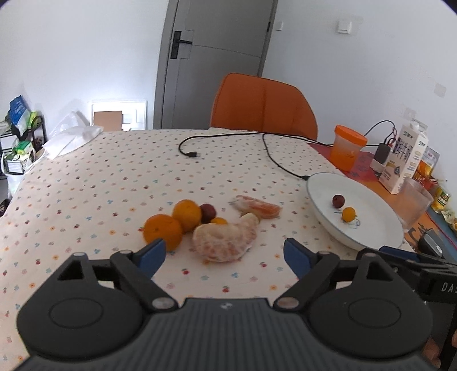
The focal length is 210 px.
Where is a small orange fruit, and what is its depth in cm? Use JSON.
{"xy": [160, 226], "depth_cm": 21.3}
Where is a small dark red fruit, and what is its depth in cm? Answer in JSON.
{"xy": [338, 201], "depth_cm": 34.2}
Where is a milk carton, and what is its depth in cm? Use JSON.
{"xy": [402, 164], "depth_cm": 44.2}
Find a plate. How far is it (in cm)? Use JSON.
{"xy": [376, 226], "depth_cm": 32.0}
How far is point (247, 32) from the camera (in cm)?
139.9
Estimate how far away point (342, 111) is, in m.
0.977
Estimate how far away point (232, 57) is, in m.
1.509
